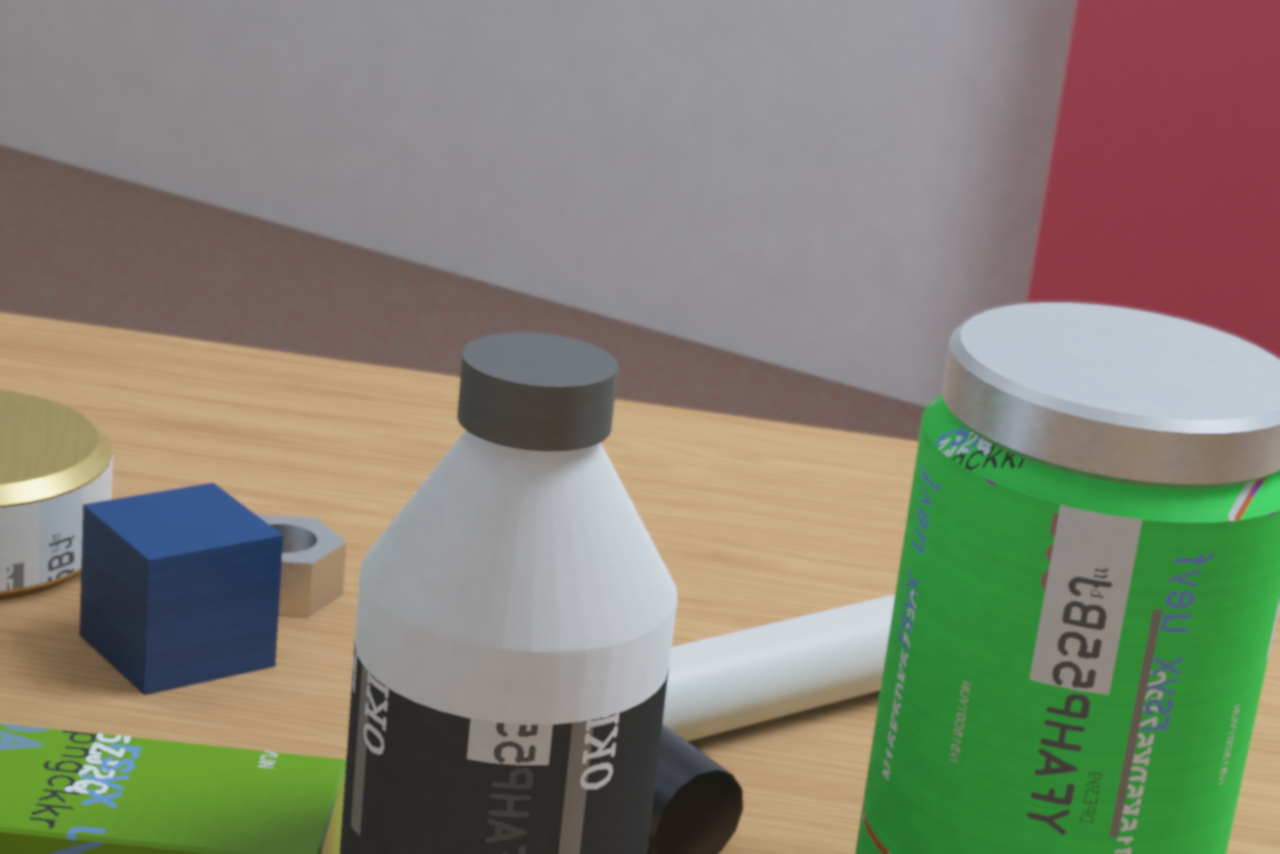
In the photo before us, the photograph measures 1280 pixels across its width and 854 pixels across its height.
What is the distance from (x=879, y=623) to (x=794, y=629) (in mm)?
28

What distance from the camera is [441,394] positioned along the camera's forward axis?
89.3 cm

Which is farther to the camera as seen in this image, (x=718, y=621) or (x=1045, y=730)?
(x=718, y=621)

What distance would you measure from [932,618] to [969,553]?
0.065 ft

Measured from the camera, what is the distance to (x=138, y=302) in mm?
3037

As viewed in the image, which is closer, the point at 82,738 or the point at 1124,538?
the point at 1124,538

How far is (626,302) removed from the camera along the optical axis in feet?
10.346

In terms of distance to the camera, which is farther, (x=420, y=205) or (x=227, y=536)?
(x=420, y=205)

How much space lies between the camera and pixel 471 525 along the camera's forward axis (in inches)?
18.67

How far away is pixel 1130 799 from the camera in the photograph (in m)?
0.525

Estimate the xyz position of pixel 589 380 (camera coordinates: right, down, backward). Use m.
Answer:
(-0.009, -0.009, -0.473)

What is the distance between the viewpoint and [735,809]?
24.02 inches

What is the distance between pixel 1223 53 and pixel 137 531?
2.049 meters

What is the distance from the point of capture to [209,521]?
67.3 centimetres

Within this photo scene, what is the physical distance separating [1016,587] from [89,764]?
0.663 ft

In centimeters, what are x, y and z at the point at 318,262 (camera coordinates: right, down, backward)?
(-41.6, -21.3, -325.5)

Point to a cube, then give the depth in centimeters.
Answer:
(179,587), 65.6 centimeters

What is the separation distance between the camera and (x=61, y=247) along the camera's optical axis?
3.203m
